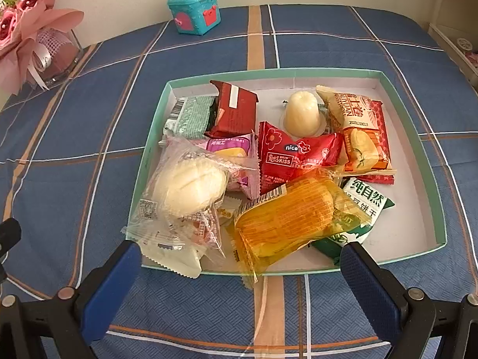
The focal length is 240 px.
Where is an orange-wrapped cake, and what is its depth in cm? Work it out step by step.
Position in the image: (293, 213)
Edge pixels: (235, 247), (346, 193)
Size in pixels = √((346 − 235)² + (247 − 193)²) = 123 px
Actual size ≈ 8.5 cm
Depth = focal length × actual size / size in pixels = 240 × 8.5 / 123 = 16.6 cm
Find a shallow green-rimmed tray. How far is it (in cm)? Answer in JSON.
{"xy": [418, 146], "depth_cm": 19.9}
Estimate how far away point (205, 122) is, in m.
0.244
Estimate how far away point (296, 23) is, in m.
0.380
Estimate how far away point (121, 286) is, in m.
0.078
